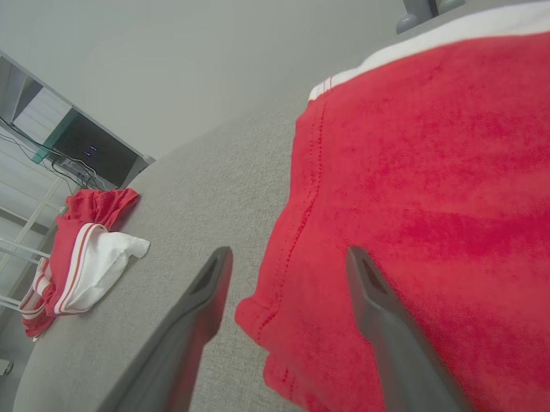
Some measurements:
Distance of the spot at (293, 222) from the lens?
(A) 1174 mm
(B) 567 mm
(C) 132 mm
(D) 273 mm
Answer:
(C)
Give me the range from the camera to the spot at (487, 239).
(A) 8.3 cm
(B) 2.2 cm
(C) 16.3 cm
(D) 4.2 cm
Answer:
(A)
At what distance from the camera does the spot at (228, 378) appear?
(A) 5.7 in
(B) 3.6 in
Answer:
(A)
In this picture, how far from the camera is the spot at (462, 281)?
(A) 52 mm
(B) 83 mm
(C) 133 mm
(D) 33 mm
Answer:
(B)
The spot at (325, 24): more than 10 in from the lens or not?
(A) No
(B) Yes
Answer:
(B)
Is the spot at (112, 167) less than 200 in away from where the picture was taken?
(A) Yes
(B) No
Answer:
(A)
